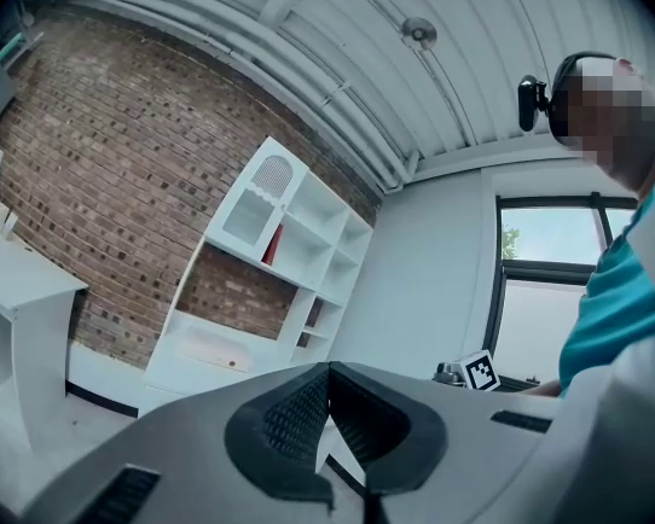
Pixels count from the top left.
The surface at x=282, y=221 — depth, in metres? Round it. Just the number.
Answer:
1.10
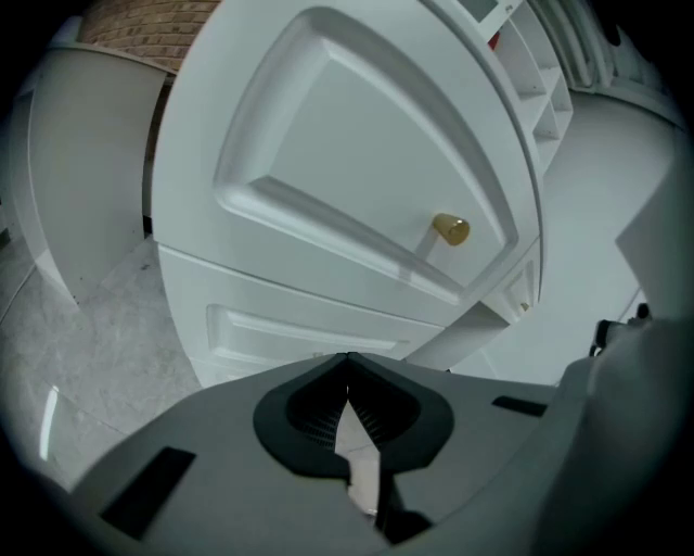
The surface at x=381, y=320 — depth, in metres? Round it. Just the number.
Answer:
0.19
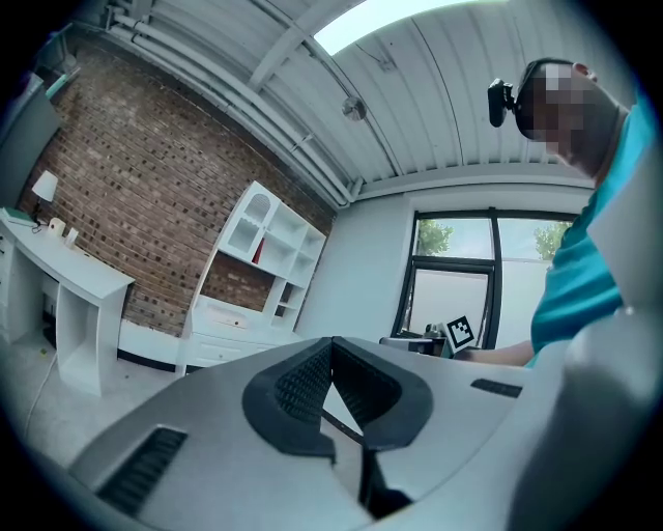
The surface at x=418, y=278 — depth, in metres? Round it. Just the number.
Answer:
1.66
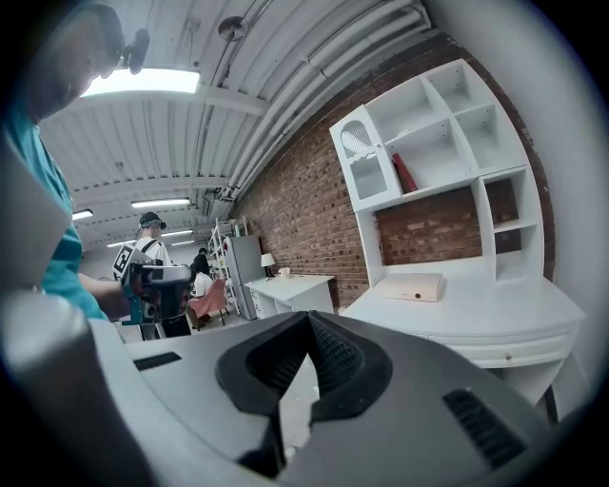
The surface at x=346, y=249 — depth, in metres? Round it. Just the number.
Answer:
1.33
